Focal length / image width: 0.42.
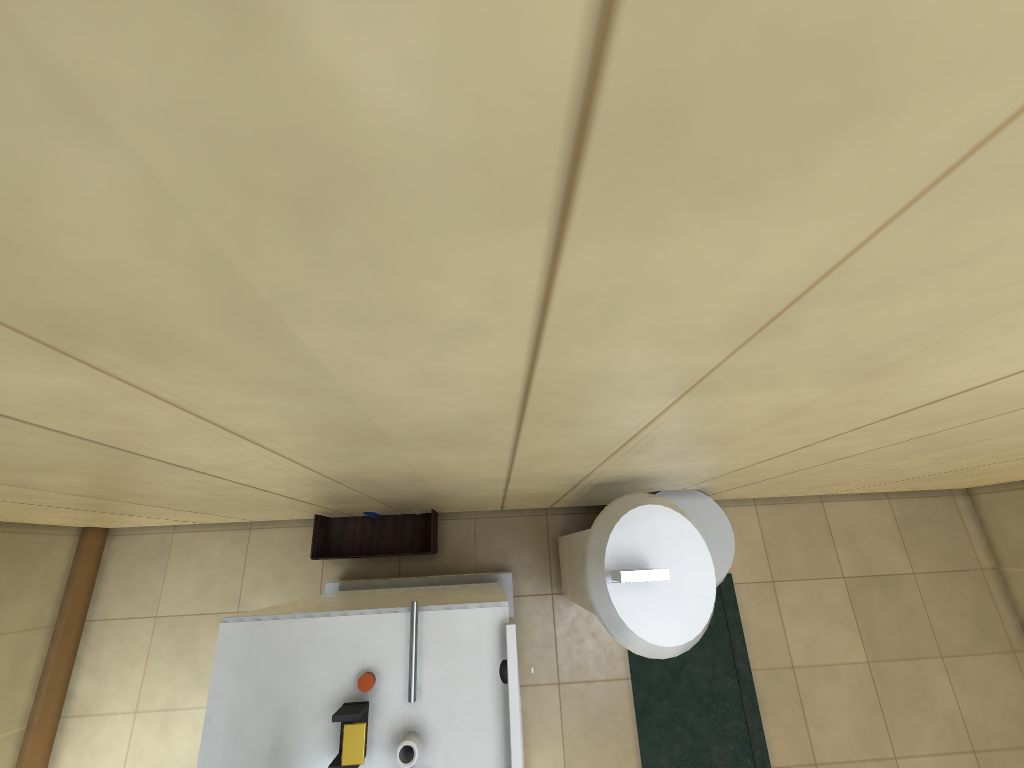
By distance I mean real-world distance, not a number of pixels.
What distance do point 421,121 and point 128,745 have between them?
2300 millimetres

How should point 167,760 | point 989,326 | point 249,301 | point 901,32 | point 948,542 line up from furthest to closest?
point 948,542 → point 167,760 → point 989,326 → point 249,301 → point 901,32

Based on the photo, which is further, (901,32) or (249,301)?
(249,301)

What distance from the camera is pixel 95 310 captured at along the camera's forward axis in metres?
0.318

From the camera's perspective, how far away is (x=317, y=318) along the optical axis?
0.344m

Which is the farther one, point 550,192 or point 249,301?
point 249,301

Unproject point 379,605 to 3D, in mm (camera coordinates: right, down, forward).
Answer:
(-301, 504, 1018)

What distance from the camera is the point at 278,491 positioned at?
1126 millimetres

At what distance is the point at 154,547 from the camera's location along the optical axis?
176.5 centimetres

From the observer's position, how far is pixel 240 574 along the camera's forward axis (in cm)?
174.3

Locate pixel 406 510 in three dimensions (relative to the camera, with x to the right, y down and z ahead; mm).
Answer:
(-403, 483, 1709)

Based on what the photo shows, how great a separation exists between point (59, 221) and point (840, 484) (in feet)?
6.603

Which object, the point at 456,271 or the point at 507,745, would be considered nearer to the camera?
the point at 456,271

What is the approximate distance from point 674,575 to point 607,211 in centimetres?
99.0

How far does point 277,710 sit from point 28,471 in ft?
2.064

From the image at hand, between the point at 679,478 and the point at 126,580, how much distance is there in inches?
81.24

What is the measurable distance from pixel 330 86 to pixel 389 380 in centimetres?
31.8

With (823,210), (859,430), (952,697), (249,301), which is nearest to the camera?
(823,210)

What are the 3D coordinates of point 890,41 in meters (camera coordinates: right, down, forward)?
(0.145, -0.131, 0.171)

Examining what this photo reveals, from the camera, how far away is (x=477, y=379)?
1.570 ft

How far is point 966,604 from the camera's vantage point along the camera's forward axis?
1.812 m

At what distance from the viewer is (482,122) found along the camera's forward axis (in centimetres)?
19.5

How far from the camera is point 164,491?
104.3cm
